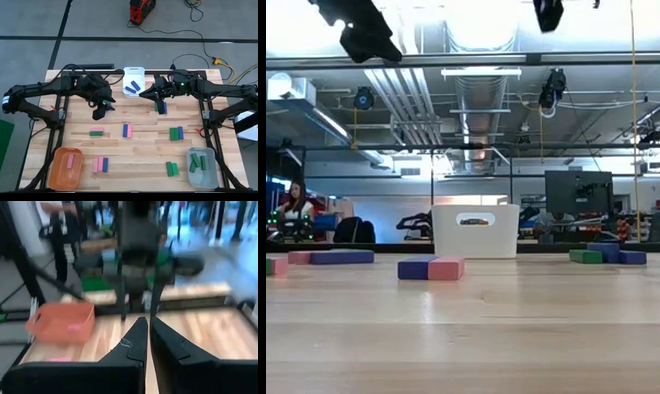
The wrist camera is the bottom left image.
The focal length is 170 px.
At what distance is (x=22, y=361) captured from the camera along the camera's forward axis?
539 mm

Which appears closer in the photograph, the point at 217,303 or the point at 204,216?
the point at 217,303

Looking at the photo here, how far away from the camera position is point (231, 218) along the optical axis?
3.949 meters

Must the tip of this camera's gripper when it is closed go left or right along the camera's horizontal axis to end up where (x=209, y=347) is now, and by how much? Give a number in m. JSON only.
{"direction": "right", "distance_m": 0.221}

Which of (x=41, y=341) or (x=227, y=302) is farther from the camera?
(x=227, y=302)

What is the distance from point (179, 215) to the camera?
4390mm

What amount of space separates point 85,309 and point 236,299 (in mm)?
564

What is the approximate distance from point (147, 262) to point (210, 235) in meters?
4.710

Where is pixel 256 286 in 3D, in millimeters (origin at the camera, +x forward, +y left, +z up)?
(2204, -1663, 143)

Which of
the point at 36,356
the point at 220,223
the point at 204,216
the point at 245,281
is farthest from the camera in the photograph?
the point at 204,216

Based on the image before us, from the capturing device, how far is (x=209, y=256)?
127.94 inches

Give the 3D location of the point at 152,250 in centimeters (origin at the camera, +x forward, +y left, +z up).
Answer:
(22.9, -3.2, 6.2)

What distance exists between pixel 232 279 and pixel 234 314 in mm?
2178

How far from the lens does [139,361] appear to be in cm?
5.8

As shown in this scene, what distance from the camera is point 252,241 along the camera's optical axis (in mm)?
3672

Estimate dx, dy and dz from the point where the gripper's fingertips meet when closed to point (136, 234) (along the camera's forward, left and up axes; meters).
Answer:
(0.095, 0.005, 0.091)

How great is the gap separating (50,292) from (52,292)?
0.075 ft

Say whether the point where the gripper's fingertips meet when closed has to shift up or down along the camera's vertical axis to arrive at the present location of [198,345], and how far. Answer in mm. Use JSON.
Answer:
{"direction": "down", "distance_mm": 123}

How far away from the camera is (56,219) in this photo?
5.452 ft

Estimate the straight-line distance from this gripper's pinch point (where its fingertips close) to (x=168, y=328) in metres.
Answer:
0.023

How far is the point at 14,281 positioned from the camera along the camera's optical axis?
325.8cm

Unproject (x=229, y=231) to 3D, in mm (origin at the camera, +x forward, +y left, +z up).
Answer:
(4067, -2414, 1576)

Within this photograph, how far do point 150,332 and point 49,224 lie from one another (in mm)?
1818

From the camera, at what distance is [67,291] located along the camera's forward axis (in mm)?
625

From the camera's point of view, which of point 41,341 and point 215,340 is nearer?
point 215,340

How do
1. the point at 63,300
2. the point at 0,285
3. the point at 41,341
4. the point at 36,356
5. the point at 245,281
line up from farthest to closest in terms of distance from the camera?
the point at 0,285
the point at 245,281
the point at 63,300
the point at 41,341
the point at 36,356

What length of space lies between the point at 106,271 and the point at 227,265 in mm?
3096
